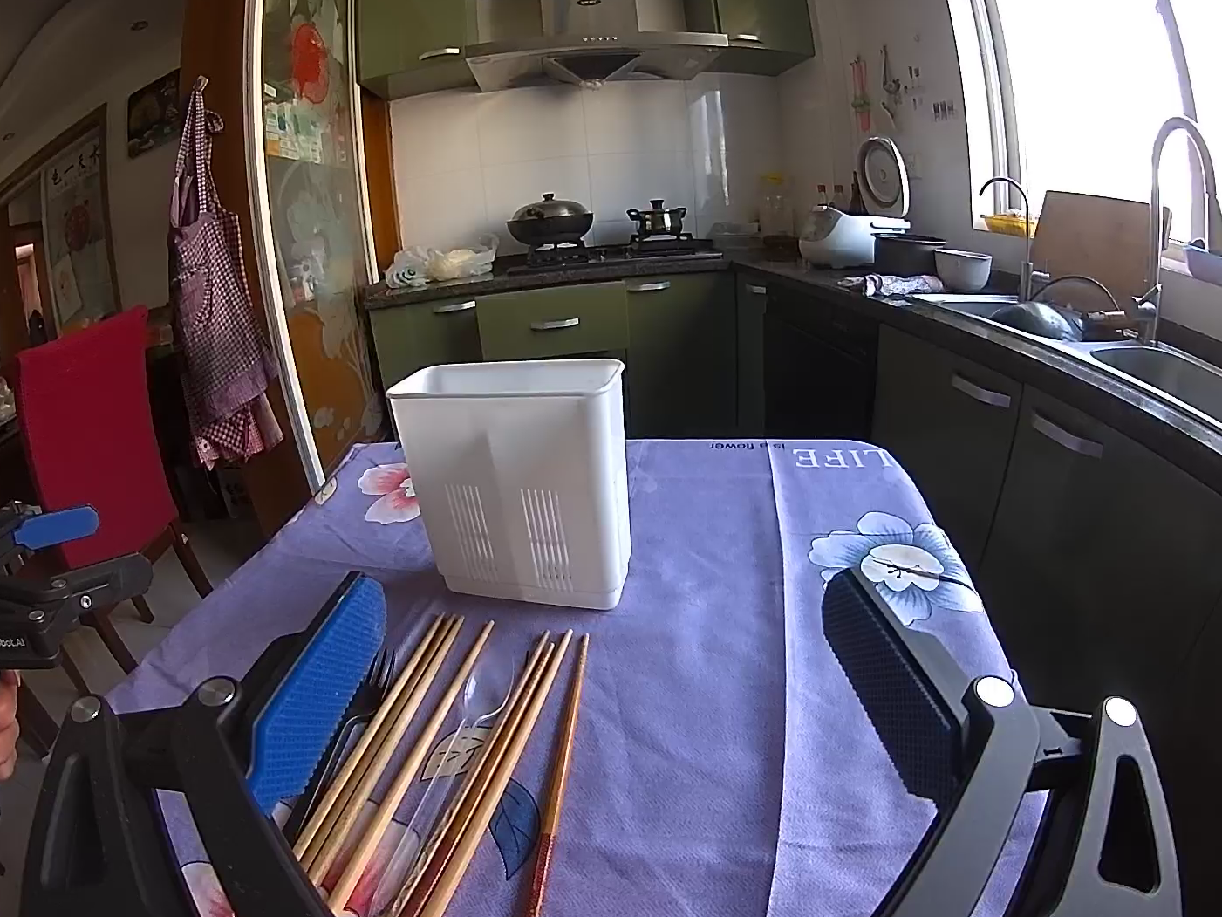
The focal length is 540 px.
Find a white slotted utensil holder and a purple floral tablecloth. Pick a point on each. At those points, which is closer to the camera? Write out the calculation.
White slotted utensil holder: pixel (523, 480), depth ≈ 32.0 cm
Purple floral tablecloth: pixel (689, 685), depth ≈ 28.6 cm
Depths: 28.6 < 32.0
Answer: purple floral tablecloth
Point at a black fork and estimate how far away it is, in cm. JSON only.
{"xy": [371, 698], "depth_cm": 28.1}
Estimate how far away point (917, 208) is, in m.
1.416
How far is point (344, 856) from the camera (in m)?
0.178
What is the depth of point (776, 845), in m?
0.180
